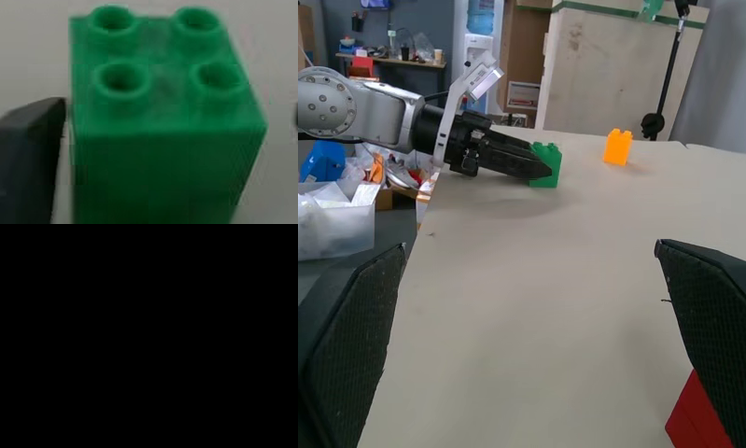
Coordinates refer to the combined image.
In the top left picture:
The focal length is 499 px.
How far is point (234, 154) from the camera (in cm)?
8.8
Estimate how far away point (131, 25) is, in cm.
9.8
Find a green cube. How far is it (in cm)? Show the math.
Pixel: (165, 128)
Edge pixels: (70, 129), (265, 129)
Apparent size = 265 - 70 = 195 px
Actual size ~ 3.3 cm
Distance from the camera = focal length * actual size / apparent size = 499 * 3.3 / 195 = 8.4 cm
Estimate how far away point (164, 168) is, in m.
0.09
